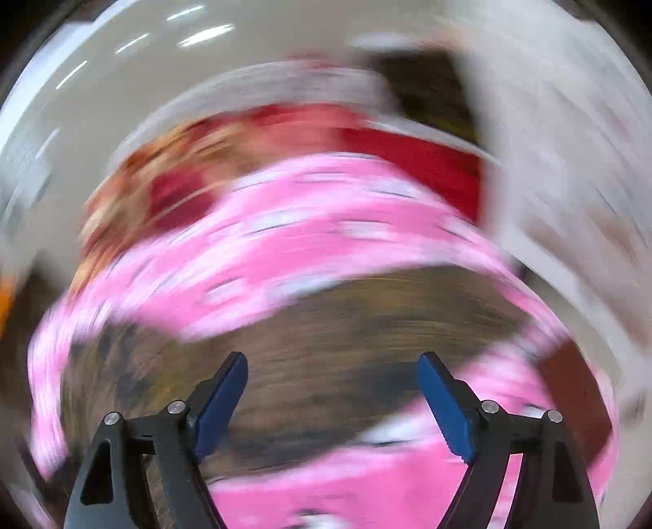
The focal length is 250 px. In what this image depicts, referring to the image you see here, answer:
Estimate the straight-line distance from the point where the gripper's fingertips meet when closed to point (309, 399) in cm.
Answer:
8.6

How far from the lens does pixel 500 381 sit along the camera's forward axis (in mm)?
151

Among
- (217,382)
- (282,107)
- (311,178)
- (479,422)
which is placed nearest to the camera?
(479,422)

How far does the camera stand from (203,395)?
7.7 centimetres

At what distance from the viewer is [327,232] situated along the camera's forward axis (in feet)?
0.940

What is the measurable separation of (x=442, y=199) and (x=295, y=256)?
0.820 feet

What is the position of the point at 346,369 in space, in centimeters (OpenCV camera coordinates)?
(1.6, 6.7, 19.3)

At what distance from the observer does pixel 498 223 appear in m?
0.299

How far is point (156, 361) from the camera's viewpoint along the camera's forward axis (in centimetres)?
24.9

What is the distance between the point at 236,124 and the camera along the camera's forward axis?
661 millimetres

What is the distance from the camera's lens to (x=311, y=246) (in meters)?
0.275

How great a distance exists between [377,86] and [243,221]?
0.828 meters

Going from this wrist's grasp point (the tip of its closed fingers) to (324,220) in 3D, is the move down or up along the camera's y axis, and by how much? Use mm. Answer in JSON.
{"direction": "up", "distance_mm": 116}

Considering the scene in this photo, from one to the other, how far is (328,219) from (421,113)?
0.858 meters

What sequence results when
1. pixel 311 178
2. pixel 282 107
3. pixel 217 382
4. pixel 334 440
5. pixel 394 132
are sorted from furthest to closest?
pixel 282 107
pixel 394 132
pixel 311 178
pixel 334 440
pixel 217 382

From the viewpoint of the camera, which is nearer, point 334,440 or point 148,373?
point 334,440

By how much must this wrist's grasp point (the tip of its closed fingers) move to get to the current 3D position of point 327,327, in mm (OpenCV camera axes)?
(-1, 0, 89)

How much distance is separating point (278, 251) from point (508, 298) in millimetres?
265

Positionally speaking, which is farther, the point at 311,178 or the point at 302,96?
the point at 302,96

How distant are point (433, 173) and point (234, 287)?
0.360 meters

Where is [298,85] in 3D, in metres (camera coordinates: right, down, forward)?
(-0.103, -0.718, 0.681)

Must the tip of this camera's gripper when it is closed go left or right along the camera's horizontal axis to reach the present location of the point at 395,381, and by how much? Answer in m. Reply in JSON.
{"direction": "right", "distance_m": 0.051}

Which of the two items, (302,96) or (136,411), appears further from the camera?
(302,96)

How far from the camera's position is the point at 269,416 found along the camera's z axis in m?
0.197

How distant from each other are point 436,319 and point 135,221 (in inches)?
32.72

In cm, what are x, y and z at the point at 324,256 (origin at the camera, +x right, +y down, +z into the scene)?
(-0.3, -3.1, 26.4)

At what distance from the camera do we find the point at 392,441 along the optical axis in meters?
0.155
